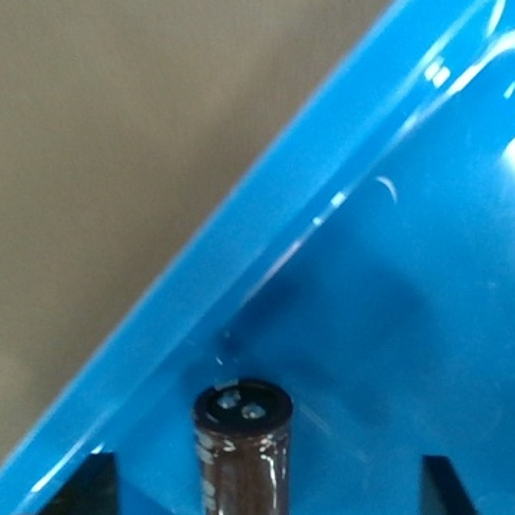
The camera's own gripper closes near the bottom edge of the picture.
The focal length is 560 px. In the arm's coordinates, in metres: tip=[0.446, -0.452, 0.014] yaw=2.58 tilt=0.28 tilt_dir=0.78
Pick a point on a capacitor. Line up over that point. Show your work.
Capacitor: pixel (243, 484)
Spot straight below the gripper: (268, 490)
Offset right in the picture: about -0.006 m
Offset up in the picture: about 0.006 m
Picture right, in the arm's axes = (cos(yaw), sin(yaw)) = (cos(2.58), sin(2.58)) = (-0.846, 0.533)
Picture up, in the arm's axes = (-sin(yaw), cos(yaw)) = (-0.533, -0.846)
Move = offset right * picture right + offset up * picture up = -0.006 * (-0.846, 0.533) + 0.006 * (-0.533, -0.846) = (0.002, -0.008) m
New position = tip + move = (0.446, -0.452) + (0.002, -0.008) = (0.448, -0.460) m
Distance to move = sqrt(0.002^2 + (-0.008)^2) = 0.008 m
Lined up before the move (within 0.02 m)? 0.008 < 0.02, so yes
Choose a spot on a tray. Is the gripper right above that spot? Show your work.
Tray: pixel (128, 361)
Spot straight below the gripper: (268, 490)
Offset right in the picture: about -0.033 m
Offset up in the picture: about 0.048 m
Picture right, in the arm's axes = (cos(yaw), sin(yaw)) = (cos(2.58), sin(2.58)) = (-0.846, 0.533)
Picture up, in the arm's axes = (-sin(yaw), cos(yaw)) = (-0.533, -0.846)
Move = offset right * picture right + offset up * picture up = -0.033 * (-0.846, 0.533) + 0.048 * (-0.533, -0.846) = (0.002, -0.058) m
New position = tip + move = (0.446, -0.452) + (0.002, -0.058) = (0.448, -0.510) m
Distance to move = sqrt(0.002^2 + (-0.058)^2) = 0.058 m
Lined up (within 0.02 m)? 0.058 >= 0.02, so no
